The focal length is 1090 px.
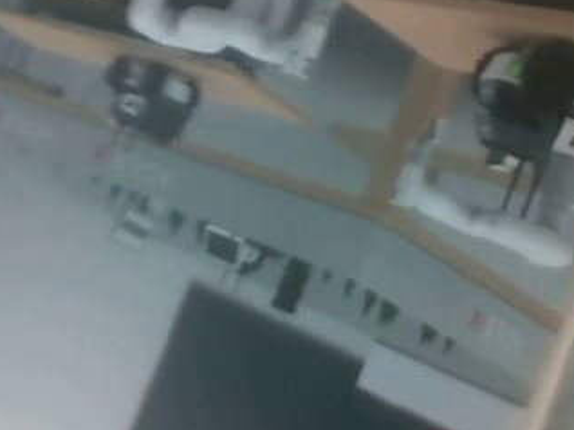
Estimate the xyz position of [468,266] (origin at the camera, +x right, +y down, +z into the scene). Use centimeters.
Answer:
(3.5, 1.0, 20.5)

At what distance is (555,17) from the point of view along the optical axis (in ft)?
0.682

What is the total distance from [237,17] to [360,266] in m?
0.067

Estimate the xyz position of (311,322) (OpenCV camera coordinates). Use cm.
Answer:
(0.5, 2.2, 22.0)

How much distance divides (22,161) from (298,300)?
0.086m

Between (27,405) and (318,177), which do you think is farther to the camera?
(27,405)

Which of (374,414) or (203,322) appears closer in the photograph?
(374,414)

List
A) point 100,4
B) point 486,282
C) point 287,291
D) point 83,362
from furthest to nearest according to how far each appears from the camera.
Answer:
point 100,4 > point 83,362 > point 287,291 > point 486,282

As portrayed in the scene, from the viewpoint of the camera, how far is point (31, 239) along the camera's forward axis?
26.2 centimetres

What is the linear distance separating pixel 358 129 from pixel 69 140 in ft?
0.250

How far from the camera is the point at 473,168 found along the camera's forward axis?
20.9 centimetres

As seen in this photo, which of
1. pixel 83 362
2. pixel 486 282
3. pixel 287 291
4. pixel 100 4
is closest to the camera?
pixel 486 282

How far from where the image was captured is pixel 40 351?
9.98 inches

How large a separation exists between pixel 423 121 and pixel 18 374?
11.1 cm

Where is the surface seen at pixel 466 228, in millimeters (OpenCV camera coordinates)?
(34, 3, 207)

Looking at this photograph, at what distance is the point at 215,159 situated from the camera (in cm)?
24.1

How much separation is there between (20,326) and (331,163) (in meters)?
0.086

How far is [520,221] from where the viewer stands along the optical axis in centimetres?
20.2

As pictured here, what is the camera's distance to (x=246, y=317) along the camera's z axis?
228mm

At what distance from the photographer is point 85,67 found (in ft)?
0.870

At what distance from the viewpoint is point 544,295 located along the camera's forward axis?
197 millimetres

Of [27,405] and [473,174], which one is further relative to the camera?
[27,405]
